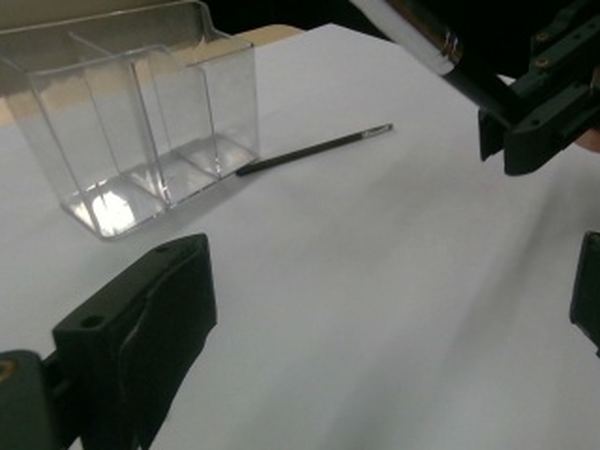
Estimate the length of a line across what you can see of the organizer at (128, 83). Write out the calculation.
True span ≈ 13.7 cm
Edges: (30, 146), (235, 37)
Span in the image = √((235 - 30)² + (146 - 37)²) = 232 px
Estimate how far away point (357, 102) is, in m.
0.401
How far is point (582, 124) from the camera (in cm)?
15.7
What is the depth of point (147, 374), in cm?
6.6
